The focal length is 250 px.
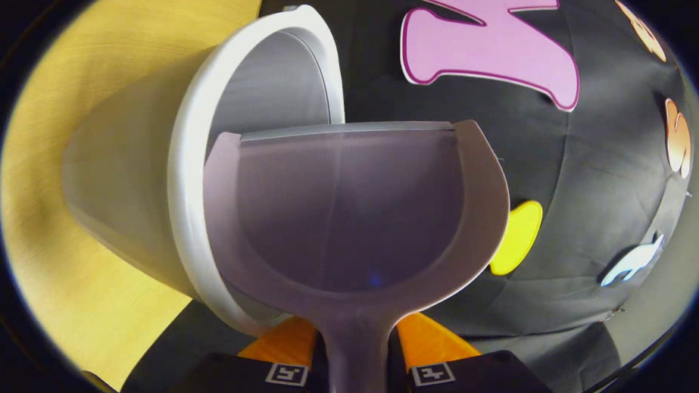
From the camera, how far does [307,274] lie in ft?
0.486

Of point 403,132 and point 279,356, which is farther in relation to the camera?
point 403,132

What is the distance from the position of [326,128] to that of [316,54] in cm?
8.5

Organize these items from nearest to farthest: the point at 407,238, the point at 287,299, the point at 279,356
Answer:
the point at 279,356, the point at 287,299, the point at 407,238

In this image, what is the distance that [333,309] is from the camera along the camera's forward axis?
0.119 meters

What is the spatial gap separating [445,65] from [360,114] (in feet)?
0.529

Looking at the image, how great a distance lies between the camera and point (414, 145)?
16.0 centimetres

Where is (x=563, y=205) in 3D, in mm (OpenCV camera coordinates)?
(390, 18, 312)

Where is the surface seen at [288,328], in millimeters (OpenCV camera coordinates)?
(-31, 76, 103)

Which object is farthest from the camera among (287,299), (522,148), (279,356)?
(522,148)

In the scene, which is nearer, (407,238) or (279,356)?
(279,356)

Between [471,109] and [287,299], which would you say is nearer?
[287,299]

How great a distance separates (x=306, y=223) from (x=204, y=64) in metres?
0.123

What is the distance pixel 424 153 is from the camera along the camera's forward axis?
0.159 meters

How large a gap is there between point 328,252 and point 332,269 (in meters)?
0.013

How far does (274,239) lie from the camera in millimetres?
156

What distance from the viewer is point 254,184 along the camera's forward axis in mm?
165

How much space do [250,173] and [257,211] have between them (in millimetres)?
33

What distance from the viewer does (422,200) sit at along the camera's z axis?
15.4cm

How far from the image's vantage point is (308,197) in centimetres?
16.1

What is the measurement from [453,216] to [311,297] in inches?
4.23

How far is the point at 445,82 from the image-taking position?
30.2 centimetres

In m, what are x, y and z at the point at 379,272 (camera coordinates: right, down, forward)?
(0.019, 0.055, 0.146)
